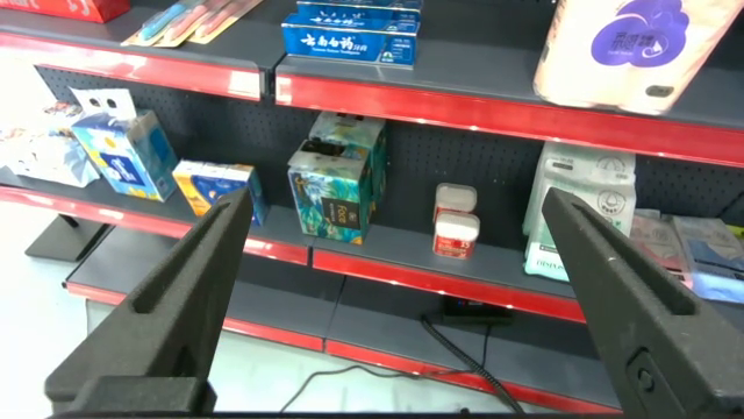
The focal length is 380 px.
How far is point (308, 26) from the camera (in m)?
0.495
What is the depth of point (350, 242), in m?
0.786
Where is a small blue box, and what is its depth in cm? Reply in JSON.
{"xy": [376, 41], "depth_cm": 49.4}
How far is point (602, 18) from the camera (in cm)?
38.7
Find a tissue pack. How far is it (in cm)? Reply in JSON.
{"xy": [329, 168], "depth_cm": 66.4}
